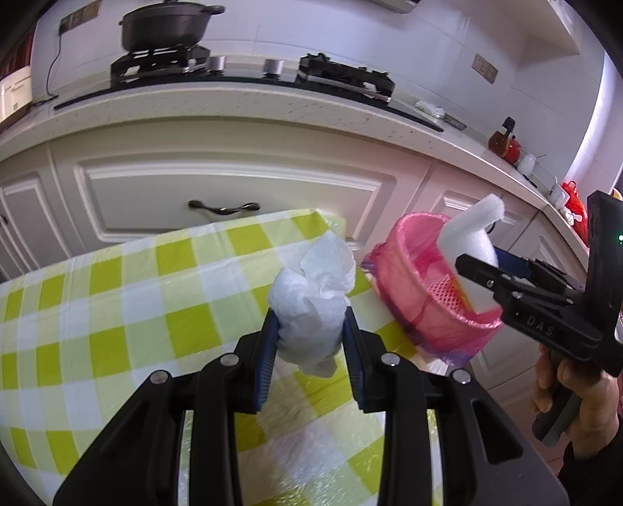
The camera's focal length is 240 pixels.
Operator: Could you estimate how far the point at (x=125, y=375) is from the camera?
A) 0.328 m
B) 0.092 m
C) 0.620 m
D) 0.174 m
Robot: D
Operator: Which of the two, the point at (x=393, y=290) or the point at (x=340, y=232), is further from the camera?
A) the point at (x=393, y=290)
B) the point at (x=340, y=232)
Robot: B
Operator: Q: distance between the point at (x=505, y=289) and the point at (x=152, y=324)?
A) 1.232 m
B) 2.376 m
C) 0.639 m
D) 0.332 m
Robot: D
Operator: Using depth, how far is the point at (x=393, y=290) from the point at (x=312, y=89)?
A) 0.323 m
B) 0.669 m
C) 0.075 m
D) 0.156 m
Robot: A
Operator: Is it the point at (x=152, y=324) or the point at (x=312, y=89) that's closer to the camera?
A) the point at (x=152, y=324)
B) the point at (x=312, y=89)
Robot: A
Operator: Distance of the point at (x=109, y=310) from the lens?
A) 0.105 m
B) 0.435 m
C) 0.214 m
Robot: C
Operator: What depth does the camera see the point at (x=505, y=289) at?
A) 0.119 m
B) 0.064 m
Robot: A
